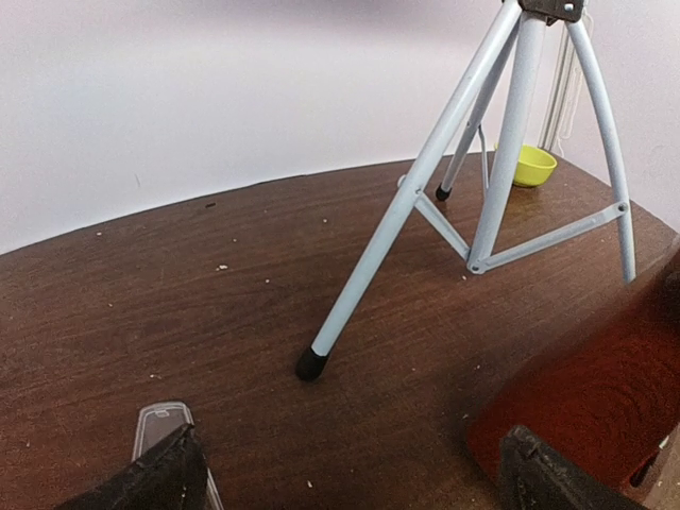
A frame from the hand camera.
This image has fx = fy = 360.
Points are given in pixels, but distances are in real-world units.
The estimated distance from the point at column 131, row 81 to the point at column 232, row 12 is 16.1 cm.
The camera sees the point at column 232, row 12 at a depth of 37.3 cm.
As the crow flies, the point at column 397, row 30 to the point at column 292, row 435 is 56.4 cm.
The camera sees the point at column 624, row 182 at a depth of 21.3 cm.
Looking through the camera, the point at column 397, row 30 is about 48.0 cm away.
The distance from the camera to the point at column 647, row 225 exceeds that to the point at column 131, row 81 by 11.8 cm.
